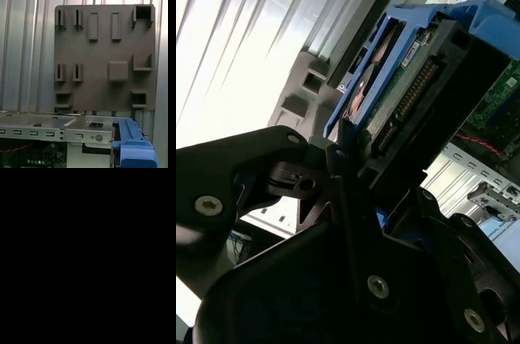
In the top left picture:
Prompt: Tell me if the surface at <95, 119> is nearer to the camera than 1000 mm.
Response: Yes.

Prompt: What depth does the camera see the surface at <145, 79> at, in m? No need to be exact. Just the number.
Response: 0.45

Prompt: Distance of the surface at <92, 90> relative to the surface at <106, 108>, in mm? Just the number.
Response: 47

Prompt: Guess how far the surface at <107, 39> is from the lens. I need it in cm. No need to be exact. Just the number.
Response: 46

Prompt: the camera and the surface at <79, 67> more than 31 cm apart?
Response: Yes.

